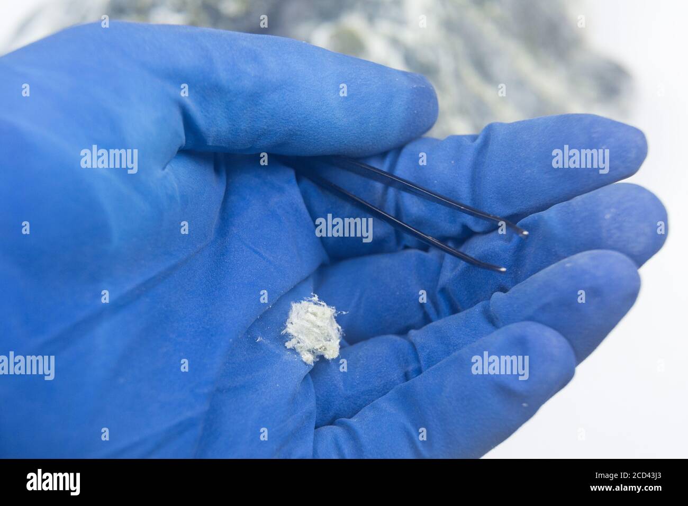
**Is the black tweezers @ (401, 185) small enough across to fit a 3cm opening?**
yes

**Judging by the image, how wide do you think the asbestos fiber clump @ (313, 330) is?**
1.6cm

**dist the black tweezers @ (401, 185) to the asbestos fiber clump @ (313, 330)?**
4.8cm

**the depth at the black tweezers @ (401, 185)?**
18.9cm

